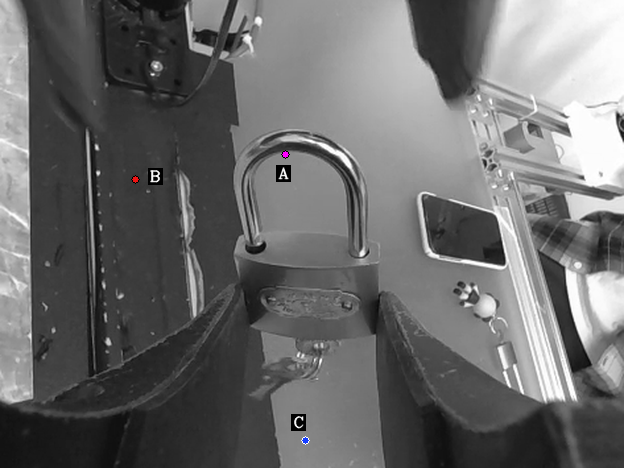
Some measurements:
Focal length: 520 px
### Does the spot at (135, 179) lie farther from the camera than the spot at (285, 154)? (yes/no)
no

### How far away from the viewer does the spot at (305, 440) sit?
40 cm

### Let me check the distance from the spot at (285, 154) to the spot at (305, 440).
25 cm

